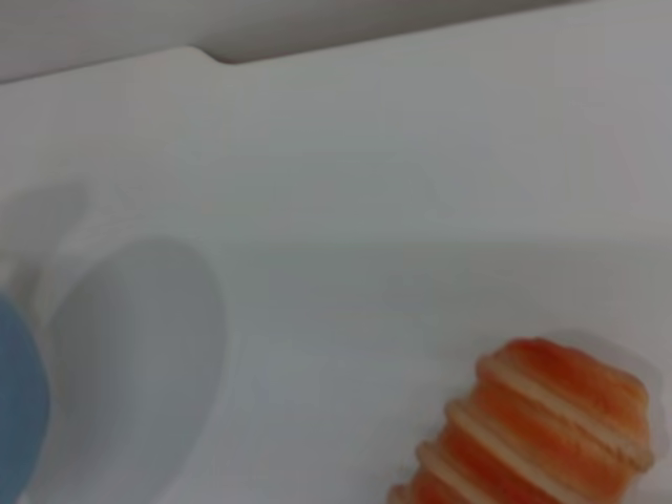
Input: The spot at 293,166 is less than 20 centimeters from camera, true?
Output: Nope
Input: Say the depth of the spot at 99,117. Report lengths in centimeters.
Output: About 44.2 centimeters.
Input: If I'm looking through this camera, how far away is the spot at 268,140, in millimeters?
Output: It's roughly 347 millimeters from the lens.
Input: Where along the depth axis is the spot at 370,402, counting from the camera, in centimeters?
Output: That's 25.3 centimeters.
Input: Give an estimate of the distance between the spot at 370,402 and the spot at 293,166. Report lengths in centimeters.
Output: That's roughly 13.4 centimeters.
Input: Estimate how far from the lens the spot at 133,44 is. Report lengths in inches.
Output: I'd say 17.0 inches.
